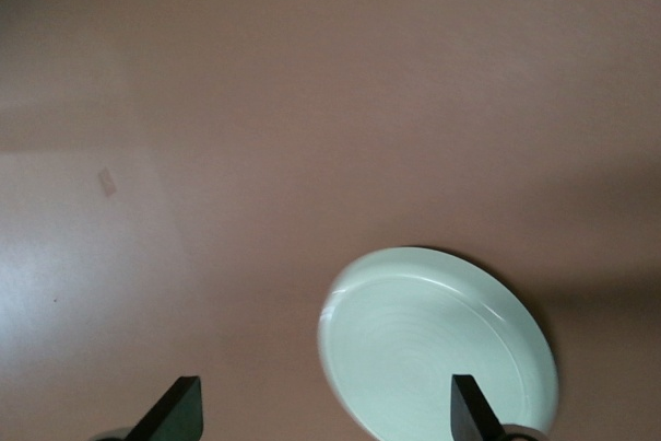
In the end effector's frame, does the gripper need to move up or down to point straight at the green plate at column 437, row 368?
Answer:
Down
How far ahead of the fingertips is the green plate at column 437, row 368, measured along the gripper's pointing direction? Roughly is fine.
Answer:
13 cm
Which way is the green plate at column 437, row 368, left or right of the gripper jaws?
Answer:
Right
